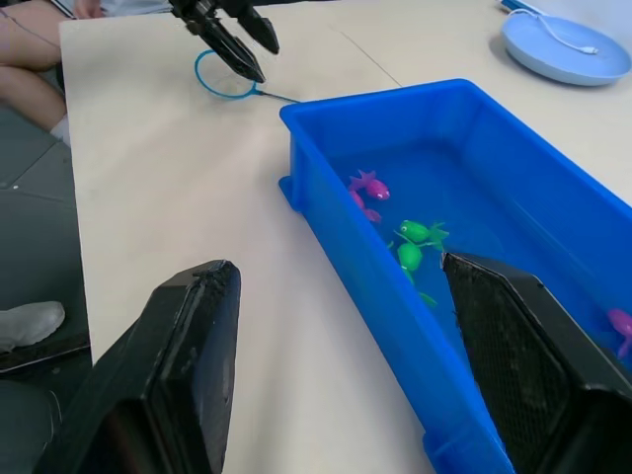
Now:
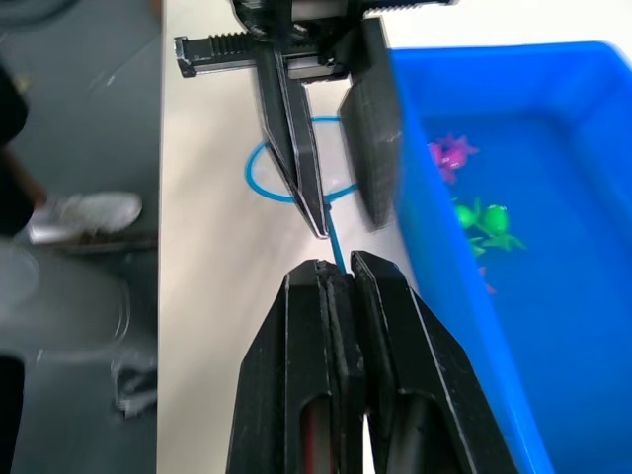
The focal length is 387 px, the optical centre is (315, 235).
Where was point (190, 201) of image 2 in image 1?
[118, 282]
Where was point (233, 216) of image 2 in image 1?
hidden
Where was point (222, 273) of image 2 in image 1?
hidden
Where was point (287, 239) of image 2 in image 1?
hidden
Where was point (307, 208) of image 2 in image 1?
moved
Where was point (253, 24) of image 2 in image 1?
moved
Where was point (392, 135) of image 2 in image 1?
moved
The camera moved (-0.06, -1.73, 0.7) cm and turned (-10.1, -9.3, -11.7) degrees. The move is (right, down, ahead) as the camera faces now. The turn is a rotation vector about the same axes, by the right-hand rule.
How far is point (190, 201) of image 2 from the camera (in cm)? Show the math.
In image 1: (118, 282)
Lens distortion: small
Corrected for the turn = (118, 282) rotated by (10.1, 9.3, 11.7) degrees = (193, 181)
Shift in y = 181 - 201 = -20 px
Pixels from centre = 181 - 235 = -54 px
Depth = (focal length · move down - pixels from centre · move ahead) / shift = (387 · (-1.73) - (-54) · 0.7) / (-20) = (-669.51 - (-37.8)) / (-20) = -631.71 / (-20) = 31.6 cm
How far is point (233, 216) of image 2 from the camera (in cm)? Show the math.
In image 1: hidden, so can't triangulate
Depth by eye ≈ 31.2 cm
